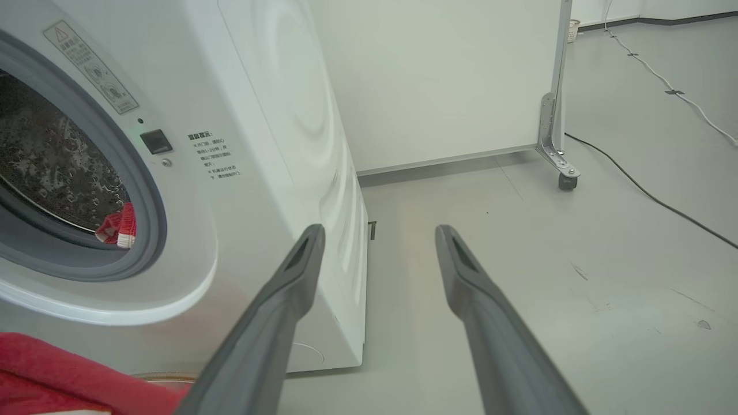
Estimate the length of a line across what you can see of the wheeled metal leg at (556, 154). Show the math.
Actual size: about 26.5 cm
Edges: (541, 107), (567, 189)
Size in the image = sqrt((567 - 541)^2 + (189 - 107)^2) = 86 px
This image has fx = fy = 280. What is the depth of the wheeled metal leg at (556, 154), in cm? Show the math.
Depth = focal length * actual size / size in the image = 280 * 26.5 / 86 = 86.3 cm
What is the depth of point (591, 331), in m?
0.514
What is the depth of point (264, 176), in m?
0.278
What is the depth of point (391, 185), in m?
1.085
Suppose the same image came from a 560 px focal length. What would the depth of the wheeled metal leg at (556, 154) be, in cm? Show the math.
Depth = focal length * actual size / size in the image = 560 * 26.5 / 86 = 172.6 cm
